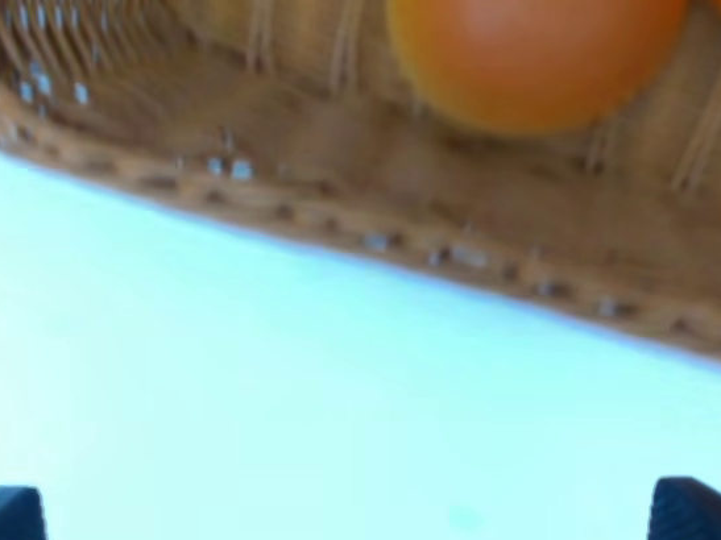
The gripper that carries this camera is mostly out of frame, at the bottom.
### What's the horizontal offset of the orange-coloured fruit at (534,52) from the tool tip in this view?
My estimate is 0.048 m to the right.

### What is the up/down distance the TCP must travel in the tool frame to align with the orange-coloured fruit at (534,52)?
0.060 m up relative to the gripper axis.

